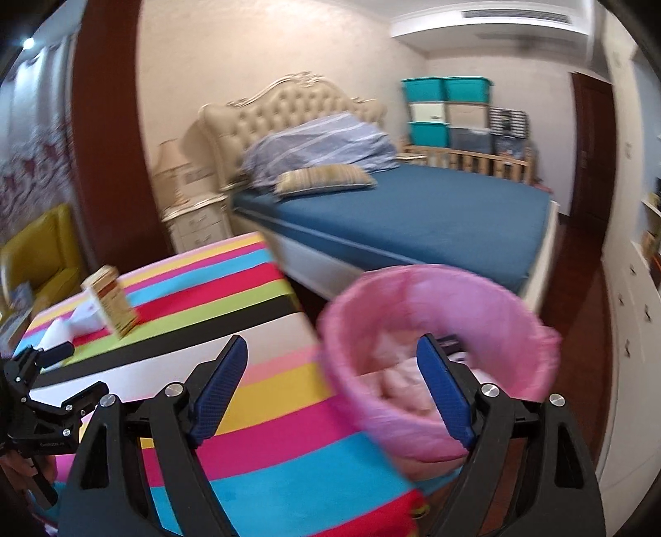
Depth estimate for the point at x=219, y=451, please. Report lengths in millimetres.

Depth: 156 mm.

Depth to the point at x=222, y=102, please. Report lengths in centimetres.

158.8 cm or so.

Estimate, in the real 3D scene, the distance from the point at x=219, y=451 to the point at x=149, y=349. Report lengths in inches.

The distance is about 7.3 in.

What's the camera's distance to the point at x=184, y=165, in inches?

Estimated at 58.4 in.

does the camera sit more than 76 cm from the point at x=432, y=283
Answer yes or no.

no

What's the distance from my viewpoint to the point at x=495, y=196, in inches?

It's about 45.3 in away.

